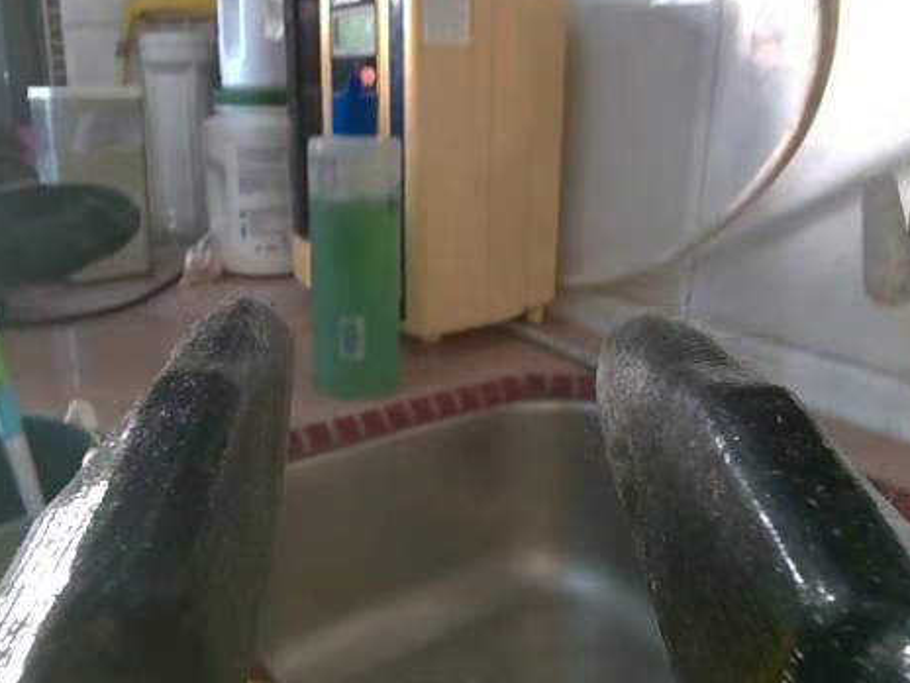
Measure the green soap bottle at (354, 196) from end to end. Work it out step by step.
Physical size ≈ 20.5 cm
Opposite edges: (354, 81), (354, 397)
Size in the image = 397 - 81 = 316 px
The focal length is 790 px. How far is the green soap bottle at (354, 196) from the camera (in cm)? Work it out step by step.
Distance = focal length · physical size / size in the image = 790 · 20.5 / 316 = 51.2 cm
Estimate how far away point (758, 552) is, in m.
0.06
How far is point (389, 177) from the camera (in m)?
0.50
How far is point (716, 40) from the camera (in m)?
0.54
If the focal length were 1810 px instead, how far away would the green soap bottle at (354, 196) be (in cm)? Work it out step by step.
Distance = focal length · physical size / size in the image = 1810 · 20.5 / 316 = 117.4 cm
